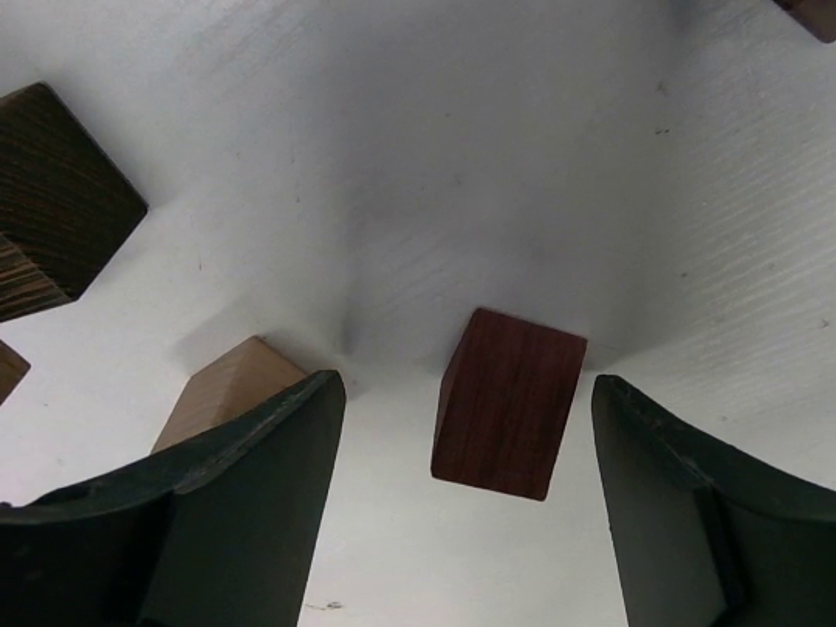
Using pixel coordinates with the origin at the top-left corner, does the reddish-brown block at x=511, y=378 have a smaller x value than the dark brown cube at x=70, y=208? no
If the dark brown cube at x=70, y=208 were packed so it is in the same image column as the reddish-brown block at x=511, y=378, would that mean pushing it left? no
